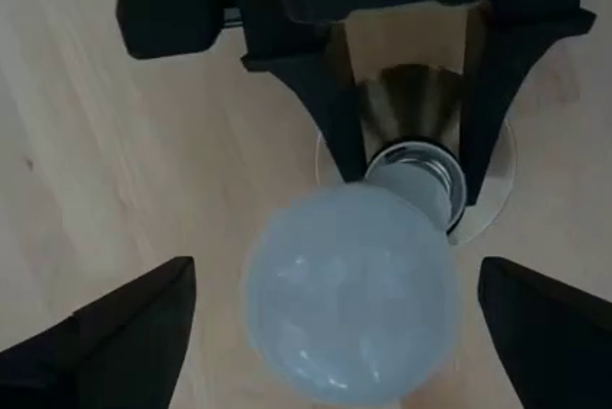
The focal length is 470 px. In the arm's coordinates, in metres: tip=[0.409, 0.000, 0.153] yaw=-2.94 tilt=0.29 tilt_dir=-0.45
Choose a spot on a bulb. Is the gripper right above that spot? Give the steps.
Bulb: pixel (351, 291)
Where the gripper would land: (338, 273)
Error right in the picture ≈ 0.003 m
Error up in the picture ≈ -0.004 m
Picture right, in the arm's axes = (cos(yaw), sin(yaw)) = (cos(-2.94), sin(-2.94)) = (-0.980, -0.200)
Picture up, in the arm's axes = (-sin(yaw), cos(yaw)) = (0.200, -0.980)
Move = error right * picture right + error up * picture up = 0.003 * (-0.980, -0.200) + (-0.004) * (0.200, -0.980) = (-0.004, 0.003) m
New position = tip + move = (0.409, 0.000) + (-0.004, 0.003) = (0.405, 0.003) m
Length of the move = sqrt((-0.004)^2 + 0.003^2) = 0.005 m
Lined up (within 0.02 m)? 0.005 < 0.02, so yes
